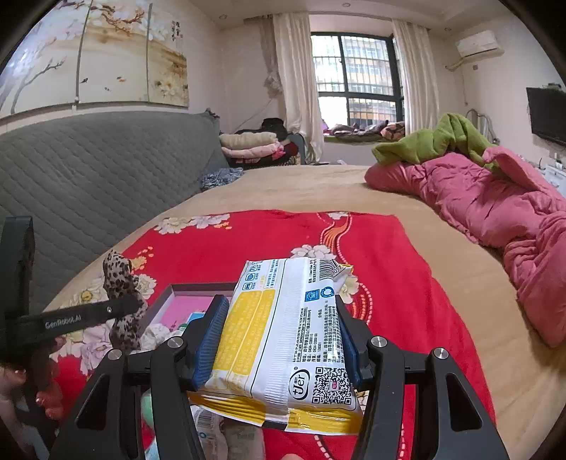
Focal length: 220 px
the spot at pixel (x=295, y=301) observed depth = 0.1 m
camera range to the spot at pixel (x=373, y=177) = 1.0 m
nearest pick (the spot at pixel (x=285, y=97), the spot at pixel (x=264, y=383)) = the spot at pixel (x=264, y=383)
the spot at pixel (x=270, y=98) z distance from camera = 2.4 m
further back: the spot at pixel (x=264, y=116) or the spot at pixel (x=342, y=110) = the spot at pixel (x=342, y=110)
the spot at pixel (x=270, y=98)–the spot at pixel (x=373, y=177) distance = 2.1 m
